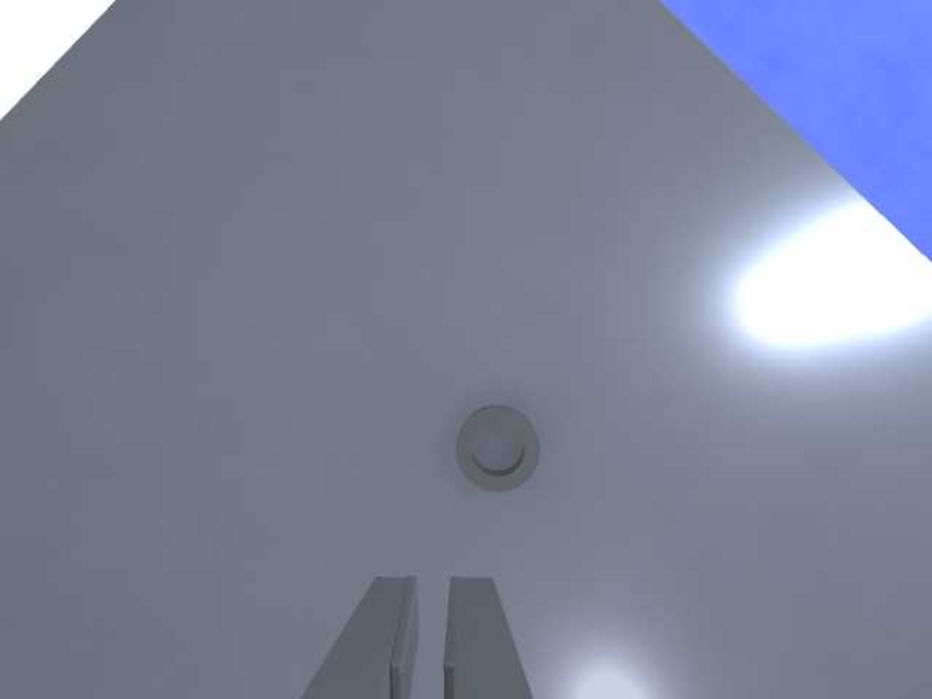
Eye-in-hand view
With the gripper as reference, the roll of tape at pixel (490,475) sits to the right.
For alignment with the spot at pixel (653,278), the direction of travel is right.
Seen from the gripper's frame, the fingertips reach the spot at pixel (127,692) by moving 215 mm to the left, 216 mm down and 238 mm forward.
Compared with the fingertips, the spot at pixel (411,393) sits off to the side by 33 mm to the left.
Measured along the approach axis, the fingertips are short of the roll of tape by 242 mm.
